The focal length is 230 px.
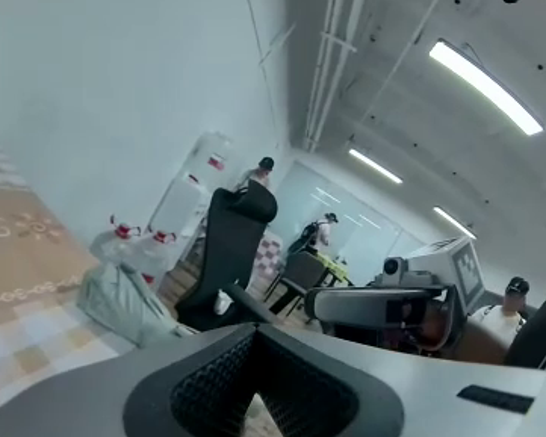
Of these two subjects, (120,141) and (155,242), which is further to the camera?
(155,242)

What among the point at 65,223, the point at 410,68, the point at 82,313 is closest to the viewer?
the point at 82,313

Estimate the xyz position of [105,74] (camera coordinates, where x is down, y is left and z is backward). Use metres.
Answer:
(-0.614, 0.705, -0.726)

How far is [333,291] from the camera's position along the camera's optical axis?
17.8 centimetres

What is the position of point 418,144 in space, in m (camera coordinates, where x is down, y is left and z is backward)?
(-1.405, -2.819, -3.947)

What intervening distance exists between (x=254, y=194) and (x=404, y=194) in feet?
15.600

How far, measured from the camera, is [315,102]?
3049mm

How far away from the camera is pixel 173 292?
1.807 m

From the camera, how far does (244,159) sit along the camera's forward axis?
296.3 cm

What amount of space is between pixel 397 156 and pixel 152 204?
185.96 inches

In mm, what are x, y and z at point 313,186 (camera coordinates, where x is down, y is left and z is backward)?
(-677, -879, -4856)

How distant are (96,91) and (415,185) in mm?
5587

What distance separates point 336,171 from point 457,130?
2440 mm

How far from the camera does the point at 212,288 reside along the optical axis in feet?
3.324

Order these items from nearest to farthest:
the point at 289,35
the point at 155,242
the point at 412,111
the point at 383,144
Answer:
the point at 155,242 < the point at 289,35 < the point at 412,111 < the point at 383,144

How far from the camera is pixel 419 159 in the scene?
414.6 cm

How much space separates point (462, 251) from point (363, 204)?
4935 mm

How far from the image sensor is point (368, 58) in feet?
9.391

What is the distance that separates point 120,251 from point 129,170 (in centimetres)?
49.6

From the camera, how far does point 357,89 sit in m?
3.593

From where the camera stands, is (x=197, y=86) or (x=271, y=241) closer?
(x=197, y=86)

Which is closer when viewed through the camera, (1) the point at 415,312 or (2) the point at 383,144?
(1) the point at 415,312

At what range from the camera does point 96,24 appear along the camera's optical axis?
0.548 m
